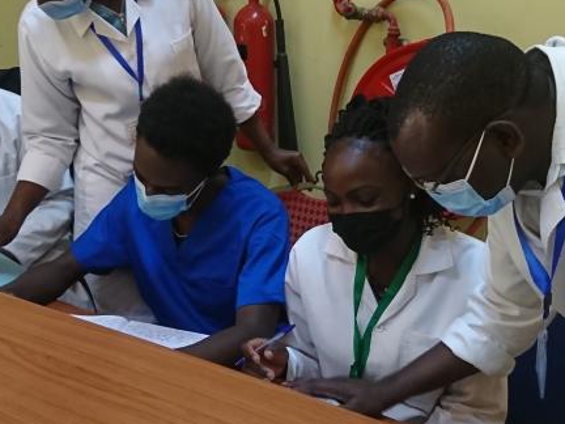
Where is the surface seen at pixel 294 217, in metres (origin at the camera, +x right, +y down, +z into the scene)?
(0.04, 0.02, 2.08)

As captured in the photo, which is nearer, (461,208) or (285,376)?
(461,208)

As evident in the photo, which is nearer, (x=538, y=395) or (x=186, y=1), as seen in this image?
(x=538, y=395)

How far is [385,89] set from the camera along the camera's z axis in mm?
2178

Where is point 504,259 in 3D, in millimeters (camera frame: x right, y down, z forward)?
(323, 69, 1033)

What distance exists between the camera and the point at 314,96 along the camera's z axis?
8.36 feet

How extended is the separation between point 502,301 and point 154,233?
2.42 feet

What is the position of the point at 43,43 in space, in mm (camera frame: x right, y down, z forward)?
(-546, -385, 1579)

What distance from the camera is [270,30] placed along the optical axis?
2475 millimetres

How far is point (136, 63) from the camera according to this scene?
5.22ft

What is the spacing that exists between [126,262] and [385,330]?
1.99 feet

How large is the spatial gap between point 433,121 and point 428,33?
5.10ft

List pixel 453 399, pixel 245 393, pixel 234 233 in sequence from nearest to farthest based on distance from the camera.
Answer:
pixel 245 393 < pixel 453 399 < pixel 234 233

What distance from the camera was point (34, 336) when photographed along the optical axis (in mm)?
950

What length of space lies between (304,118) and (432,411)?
5.09 ft

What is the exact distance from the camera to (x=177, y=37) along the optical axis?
5.33ft

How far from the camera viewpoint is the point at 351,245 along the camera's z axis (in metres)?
1.24

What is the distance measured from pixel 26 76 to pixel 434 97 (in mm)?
1169

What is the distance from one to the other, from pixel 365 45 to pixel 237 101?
76 cm

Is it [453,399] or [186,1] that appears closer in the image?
[453,399]

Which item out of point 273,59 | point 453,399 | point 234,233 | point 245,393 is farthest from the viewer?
point 273,59

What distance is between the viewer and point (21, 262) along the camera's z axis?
1.77m

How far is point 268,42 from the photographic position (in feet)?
8.12
